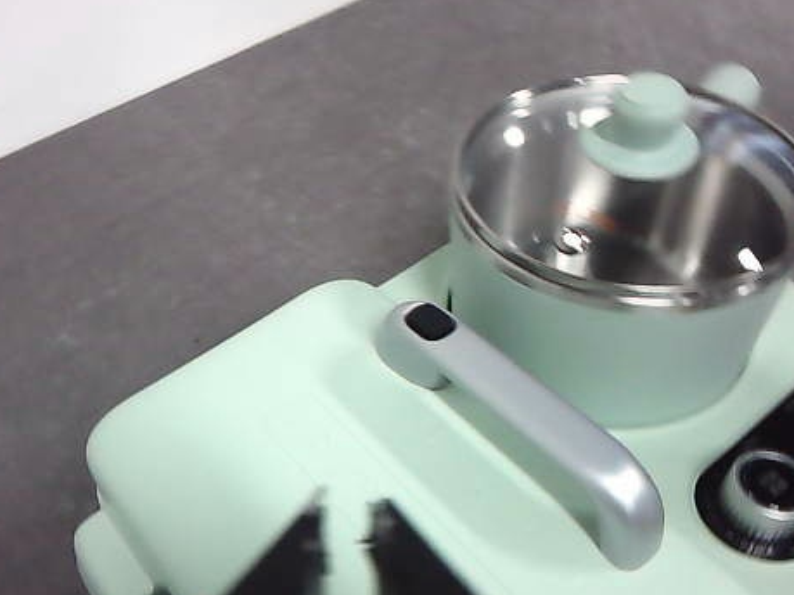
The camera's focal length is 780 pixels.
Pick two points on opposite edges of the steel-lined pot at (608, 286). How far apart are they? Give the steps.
True size ≈ 15.4 cm
Edge pixels: (633, 76), (633, 424)
Size in pixels = 424 - 76 = 348 px
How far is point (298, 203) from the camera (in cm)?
59.0
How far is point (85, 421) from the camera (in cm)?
46.6
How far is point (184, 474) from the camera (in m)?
0.334
